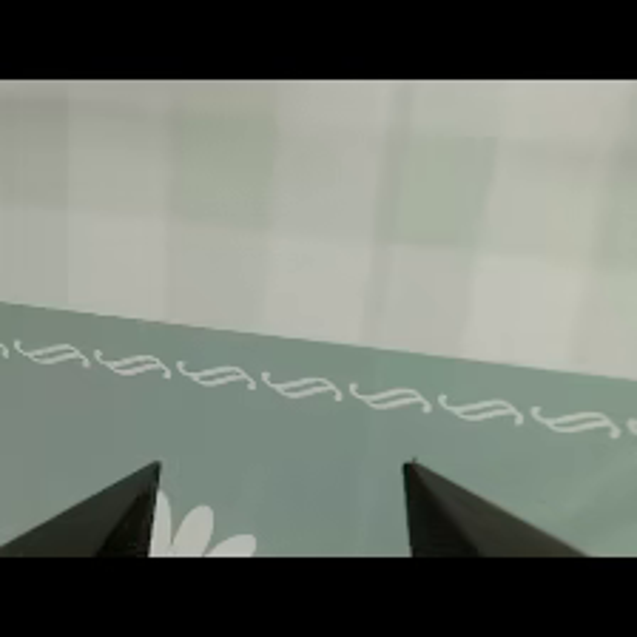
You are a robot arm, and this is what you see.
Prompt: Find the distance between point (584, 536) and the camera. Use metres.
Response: It's roughly 0.272 m from the lens.

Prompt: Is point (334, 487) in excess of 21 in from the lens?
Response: No.

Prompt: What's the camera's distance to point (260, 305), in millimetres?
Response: Approximately 273 mm.

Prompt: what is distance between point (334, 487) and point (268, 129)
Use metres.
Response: Approximately 0.151 m.

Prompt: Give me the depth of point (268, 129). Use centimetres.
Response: That's 25.2 cm.

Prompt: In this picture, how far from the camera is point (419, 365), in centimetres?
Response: 26.8 cm or so.

